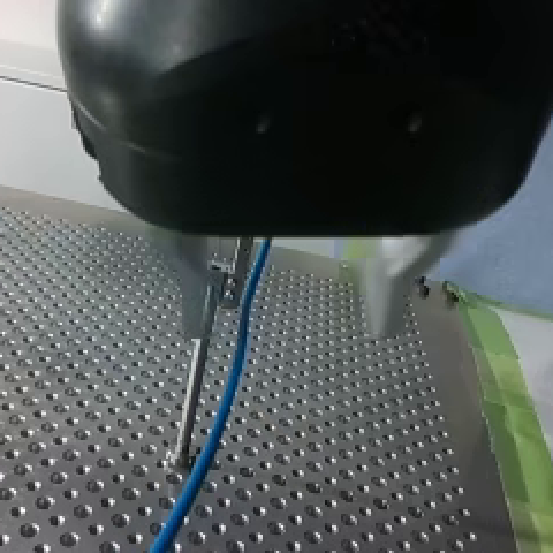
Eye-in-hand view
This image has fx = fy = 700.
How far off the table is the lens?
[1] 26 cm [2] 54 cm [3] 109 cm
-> 1
